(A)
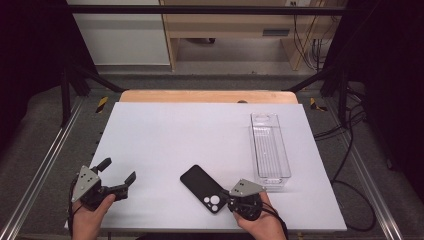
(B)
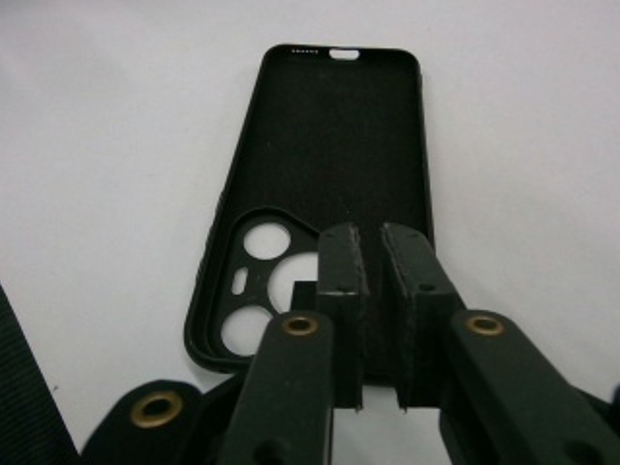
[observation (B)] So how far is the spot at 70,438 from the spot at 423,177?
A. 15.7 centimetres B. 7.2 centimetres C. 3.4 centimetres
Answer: A. 15.7 centimetres
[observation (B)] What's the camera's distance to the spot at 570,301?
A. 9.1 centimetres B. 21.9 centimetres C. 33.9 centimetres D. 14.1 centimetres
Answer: D. 14.1 centimetres
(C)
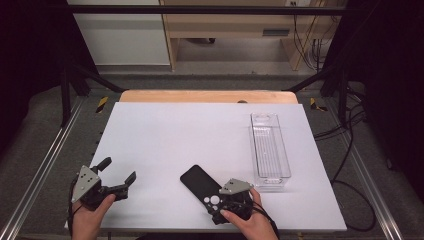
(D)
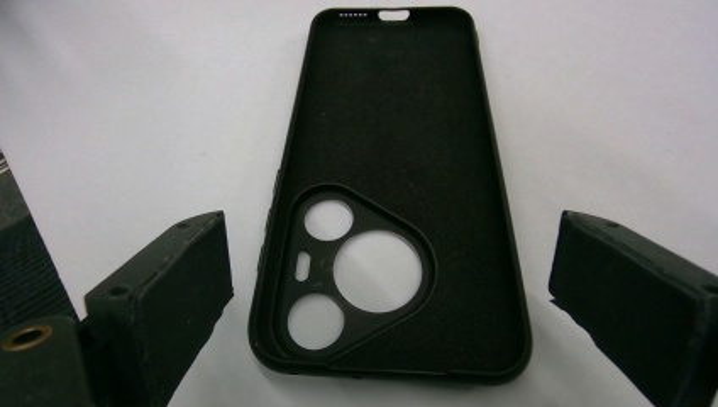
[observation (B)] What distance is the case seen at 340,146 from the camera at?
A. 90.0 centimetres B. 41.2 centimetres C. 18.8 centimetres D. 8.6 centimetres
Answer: C. 18.8 centimetres
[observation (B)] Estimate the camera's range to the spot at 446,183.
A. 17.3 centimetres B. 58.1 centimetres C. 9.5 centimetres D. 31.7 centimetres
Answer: A. 17.3 centimetres
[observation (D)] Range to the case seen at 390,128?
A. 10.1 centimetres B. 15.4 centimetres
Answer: B. 15.4 centimetres
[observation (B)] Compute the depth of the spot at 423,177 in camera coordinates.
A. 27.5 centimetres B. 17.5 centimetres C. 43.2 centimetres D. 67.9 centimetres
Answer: B. 17.5 centimetres
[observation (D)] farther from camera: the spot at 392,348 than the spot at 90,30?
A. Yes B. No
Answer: B. No
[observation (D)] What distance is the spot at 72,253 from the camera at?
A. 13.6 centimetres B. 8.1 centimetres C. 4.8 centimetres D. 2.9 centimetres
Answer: A. 13.6 centimetres
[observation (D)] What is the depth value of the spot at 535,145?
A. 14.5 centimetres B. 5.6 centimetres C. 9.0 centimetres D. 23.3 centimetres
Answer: A. 14.5 centimetres
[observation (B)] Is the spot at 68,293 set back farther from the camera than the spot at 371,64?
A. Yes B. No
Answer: B. No
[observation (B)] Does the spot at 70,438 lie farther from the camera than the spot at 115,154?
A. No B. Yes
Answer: A. No
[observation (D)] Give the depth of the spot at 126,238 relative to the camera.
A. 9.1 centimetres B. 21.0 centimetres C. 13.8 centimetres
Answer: C. 13.8 centimetres
